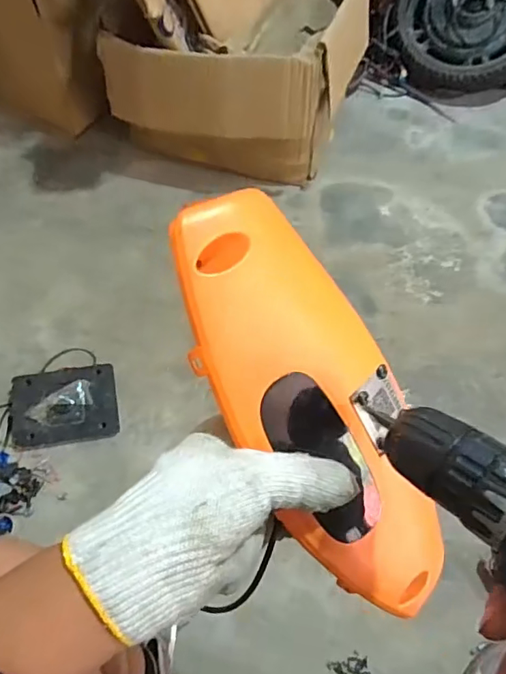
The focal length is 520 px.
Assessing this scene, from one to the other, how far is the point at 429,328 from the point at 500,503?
34.43 inches

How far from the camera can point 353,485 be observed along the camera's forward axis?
27.3 centimetres

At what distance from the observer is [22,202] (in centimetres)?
113.0

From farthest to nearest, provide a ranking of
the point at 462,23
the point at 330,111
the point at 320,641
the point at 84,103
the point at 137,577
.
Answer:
the point at 462,23 > the point at 84,103 > the point at 330,111 > the point at 320,641 > the point at 137,577

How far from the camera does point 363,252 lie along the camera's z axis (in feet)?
3.72

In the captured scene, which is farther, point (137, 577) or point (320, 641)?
point (320, 641)

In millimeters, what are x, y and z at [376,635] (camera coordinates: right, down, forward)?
(183, 444, 722)

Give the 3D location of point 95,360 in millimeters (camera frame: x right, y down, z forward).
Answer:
(-291, 48, 959)

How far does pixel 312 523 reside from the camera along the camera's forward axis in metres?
0.28

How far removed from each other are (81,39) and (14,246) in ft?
1.51

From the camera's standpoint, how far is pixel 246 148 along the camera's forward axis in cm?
119.9

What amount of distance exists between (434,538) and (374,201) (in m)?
0.98

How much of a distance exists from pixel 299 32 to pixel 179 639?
3.807ft

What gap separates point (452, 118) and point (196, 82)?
649mm

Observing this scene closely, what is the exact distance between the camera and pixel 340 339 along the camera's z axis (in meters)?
0.30

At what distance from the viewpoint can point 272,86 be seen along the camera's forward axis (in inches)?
40.62

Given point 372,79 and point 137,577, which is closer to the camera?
point 137,577

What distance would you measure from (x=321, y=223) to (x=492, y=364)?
1.488ft

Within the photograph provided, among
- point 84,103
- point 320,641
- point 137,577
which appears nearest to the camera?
point 137,577

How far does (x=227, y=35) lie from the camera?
3.494 feet

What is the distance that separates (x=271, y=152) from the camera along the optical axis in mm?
1201

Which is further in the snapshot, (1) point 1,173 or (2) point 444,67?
(2) point 444,67

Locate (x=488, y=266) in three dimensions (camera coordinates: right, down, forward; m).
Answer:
(0.488, -0.138, 1.125)
